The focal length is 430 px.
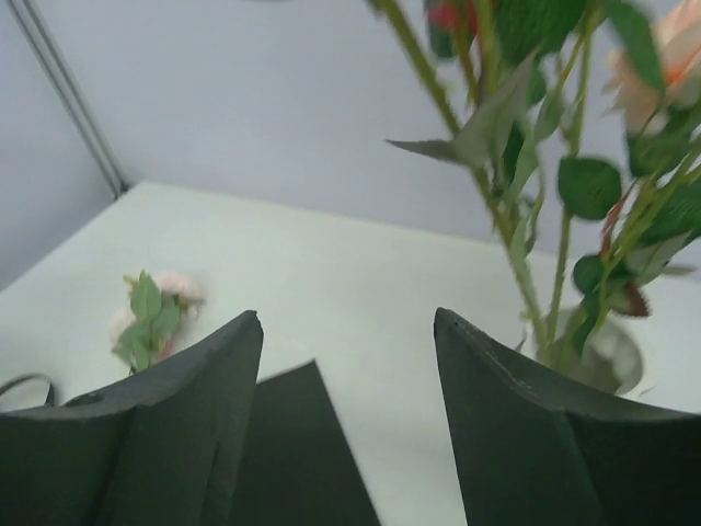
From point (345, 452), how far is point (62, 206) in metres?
0.725

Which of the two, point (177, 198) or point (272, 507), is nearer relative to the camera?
point (272, 507)

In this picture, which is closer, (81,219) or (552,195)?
(552,195)

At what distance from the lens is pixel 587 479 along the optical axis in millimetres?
56

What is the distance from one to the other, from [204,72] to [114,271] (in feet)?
1.125

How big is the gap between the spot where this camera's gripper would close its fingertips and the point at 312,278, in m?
0.488

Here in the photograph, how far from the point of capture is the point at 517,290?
0.581 metres

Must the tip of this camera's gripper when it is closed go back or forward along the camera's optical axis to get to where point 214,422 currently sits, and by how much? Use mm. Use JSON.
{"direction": "back", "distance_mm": 53}

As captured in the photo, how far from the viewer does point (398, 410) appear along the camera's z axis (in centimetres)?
47.2

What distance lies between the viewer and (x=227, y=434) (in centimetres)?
10.8

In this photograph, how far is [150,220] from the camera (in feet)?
2.545

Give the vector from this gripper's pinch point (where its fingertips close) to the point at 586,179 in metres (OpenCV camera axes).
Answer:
(0.127, -0.065, 0.077)

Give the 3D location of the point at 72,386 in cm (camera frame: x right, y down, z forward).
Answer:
(-34.9, 14.7, 53.0)

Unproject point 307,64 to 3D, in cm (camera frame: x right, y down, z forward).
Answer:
(-6.0, -27.5, 57.1)

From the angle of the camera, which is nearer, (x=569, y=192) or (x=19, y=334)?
(x=569, y=192)

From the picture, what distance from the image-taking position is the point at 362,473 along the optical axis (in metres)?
0.426

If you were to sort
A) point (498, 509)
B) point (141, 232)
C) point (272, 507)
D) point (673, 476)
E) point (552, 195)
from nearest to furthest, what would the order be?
1. point (673, 476)
2. point (498, 509)
3. point (272, 507)
4. point (552, 195)
5. point (141, 232)

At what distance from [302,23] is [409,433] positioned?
0.507 metres

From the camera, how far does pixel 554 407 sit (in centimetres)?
6.8

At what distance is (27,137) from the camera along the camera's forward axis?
0.724 metres

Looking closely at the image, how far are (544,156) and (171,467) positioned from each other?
56.3 cm

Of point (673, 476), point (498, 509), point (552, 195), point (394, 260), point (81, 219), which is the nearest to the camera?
point (673, 476)

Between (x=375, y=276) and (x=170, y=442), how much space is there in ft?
1.818

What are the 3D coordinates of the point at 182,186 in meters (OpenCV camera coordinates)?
(-0.338, -0.163, 0.848)

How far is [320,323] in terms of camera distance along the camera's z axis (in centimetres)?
57.0

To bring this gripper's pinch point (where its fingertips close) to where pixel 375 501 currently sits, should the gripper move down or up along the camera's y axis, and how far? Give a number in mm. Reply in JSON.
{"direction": "down", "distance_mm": 205}

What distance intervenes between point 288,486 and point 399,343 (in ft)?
0.680
